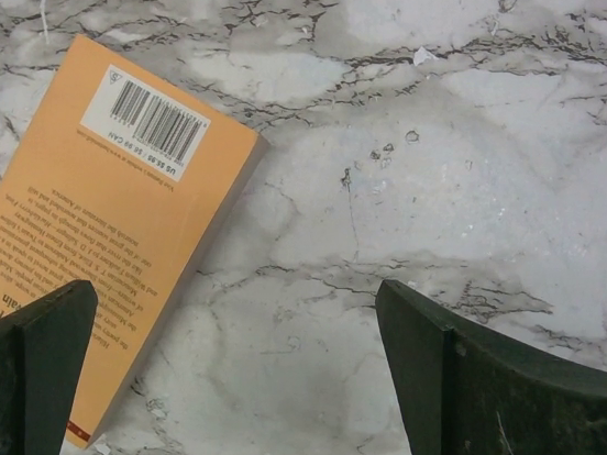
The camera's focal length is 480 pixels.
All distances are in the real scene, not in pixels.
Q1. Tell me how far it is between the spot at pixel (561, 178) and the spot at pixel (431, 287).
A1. 7.5 centimeters

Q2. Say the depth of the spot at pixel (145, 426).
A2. 23.9 centimeters

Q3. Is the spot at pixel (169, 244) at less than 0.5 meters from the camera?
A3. yes

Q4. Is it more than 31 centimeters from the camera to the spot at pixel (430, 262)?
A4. no

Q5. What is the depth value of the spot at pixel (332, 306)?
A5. 23.3 centimeters

